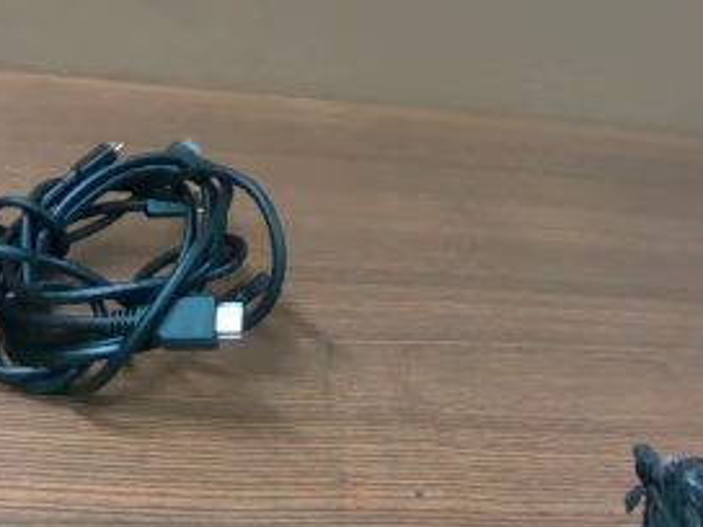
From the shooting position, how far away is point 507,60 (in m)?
0.64

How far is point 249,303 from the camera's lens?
36.4 centimetres

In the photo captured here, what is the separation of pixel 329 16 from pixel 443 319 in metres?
0.27

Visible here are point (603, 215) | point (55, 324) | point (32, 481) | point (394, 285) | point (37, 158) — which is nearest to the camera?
point (32, 481)

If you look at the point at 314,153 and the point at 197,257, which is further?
the point at 314,153

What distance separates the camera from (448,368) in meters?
0.39

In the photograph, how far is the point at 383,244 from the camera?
47.0 centimetres

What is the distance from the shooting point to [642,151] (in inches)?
25.21

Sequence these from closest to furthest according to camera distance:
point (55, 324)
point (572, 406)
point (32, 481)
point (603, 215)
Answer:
point (32, 481) < point (55, 324) < point (572, 406) < point (603, 215)

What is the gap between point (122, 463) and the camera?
0.31 m

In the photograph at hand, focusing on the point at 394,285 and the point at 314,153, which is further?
the point at 314,153

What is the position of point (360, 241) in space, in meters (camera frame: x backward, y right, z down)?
(-0.468, 0.004, -0.013)

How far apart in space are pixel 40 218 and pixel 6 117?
0.596 ft

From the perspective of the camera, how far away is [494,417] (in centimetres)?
37.1

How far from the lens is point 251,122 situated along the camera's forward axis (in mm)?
567

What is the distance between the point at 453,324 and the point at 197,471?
15.8 centimetres

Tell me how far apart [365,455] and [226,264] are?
0.09m

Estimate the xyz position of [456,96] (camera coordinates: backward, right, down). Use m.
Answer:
(-0.646, 0.079, -0.129)

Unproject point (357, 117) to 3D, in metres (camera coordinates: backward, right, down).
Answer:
(-0.604, 0.004, -0.106)

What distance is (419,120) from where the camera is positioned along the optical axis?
0.62 m

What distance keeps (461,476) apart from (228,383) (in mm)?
101

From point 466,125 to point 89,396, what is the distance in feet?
1.24

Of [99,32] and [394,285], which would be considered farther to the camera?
[99,32]
